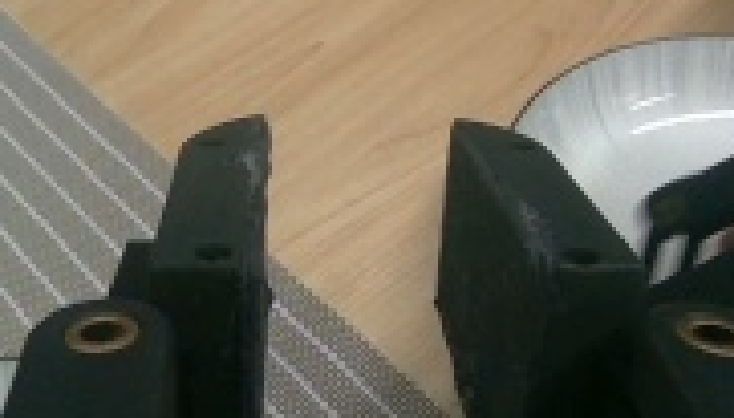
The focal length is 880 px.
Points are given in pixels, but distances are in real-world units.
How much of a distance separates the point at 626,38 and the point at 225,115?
0.170 m

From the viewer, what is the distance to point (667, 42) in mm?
313

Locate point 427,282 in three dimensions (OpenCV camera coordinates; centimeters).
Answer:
(1.9, 2.4, 29.7)

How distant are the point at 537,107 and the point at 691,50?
65 millimetres

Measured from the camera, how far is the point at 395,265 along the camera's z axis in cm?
30.0

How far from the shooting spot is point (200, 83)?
0.351 m

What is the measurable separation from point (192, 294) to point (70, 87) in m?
0.295

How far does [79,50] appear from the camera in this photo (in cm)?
36.0

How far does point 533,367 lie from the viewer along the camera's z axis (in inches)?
3.21

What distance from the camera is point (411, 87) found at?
0.354m

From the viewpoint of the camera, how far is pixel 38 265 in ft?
0.959

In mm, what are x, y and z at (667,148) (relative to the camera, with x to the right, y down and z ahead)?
(103, -21, 317)

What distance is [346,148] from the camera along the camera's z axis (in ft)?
1.089

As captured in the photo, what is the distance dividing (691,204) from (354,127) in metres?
0.175

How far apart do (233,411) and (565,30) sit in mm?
326

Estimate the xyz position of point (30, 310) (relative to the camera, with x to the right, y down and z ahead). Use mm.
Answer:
(-111, 33, 282)

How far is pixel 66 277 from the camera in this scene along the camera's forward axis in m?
0.290

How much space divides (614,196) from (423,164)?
0.067m
